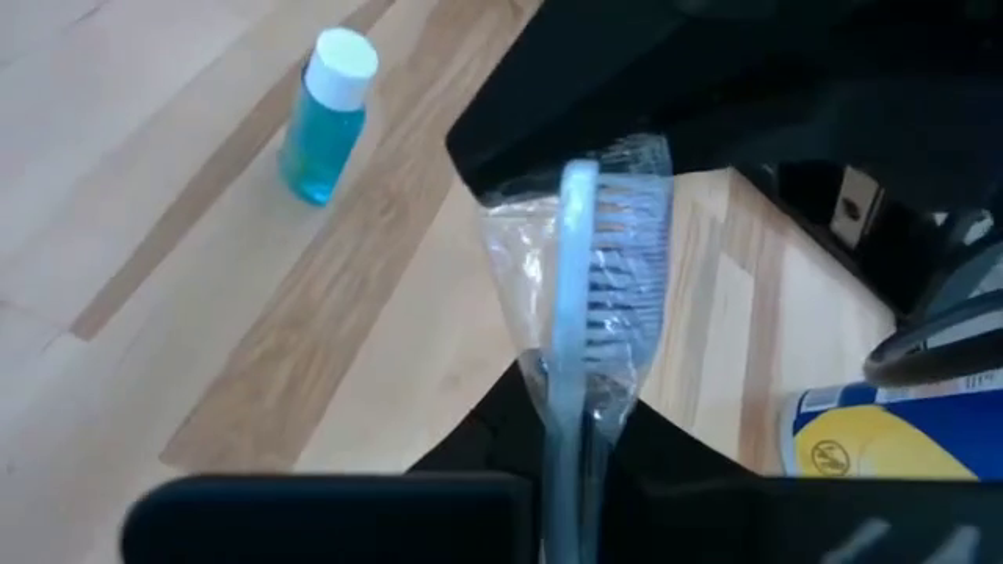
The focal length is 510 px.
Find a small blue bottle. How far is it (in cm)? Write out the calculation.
Location: (329, 112)
Edge pixels: (295, 106), (362, 126)
Size in pixels = sqrt((362 - 295)^2 + (126 - 106)^2) = 70 px
True size: about 2.7 cm
Depth = focal length * true size / size in pixels = 510 * 2.7 / 70 = 19.7 cm
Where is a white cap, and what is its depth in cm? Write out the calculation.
Location: (342, 65)
Edge pixels: (327, 107), (355, 33)
Size in pixels = sqrt((355 - 327)^2 + (107 - 33)^2) = 79 px
True size: about 2.9 cm
Depth = focal length * true size / size in pixels = 510 * 2.9 / 79 = 18.7 cm
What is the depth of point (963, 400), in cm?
29.3
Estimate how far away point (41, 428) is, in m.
0.176
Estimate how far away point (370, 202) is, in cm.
27.1
